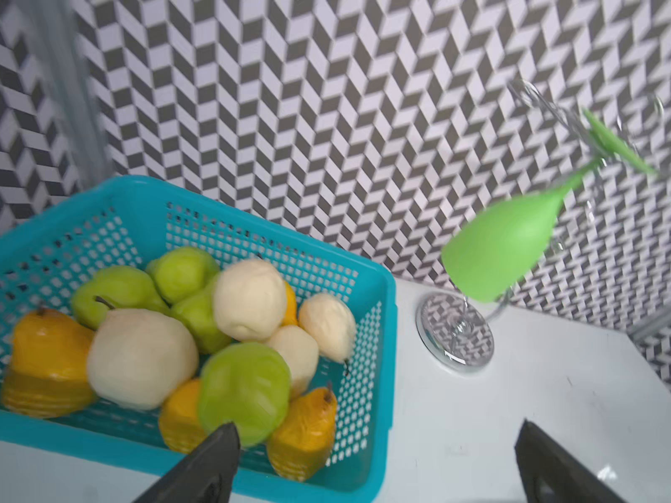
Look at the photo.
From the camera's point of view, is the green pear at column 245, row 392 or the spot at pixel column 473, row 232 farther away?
The spot at pixel column 473, row 232, by depth.
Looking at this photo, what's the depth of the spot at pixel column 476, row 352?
Roughly 45.8 cm.
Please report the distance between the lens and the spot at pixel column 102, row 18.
About 33.1 cm from the camera.
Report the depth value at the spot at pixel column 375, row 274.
It's roughly 38.1 cm from the lens.
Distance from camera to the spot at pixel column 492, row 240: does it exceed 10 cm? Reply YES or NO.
YES
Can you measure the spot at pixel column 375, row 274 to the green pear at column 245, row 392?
21.9 cm
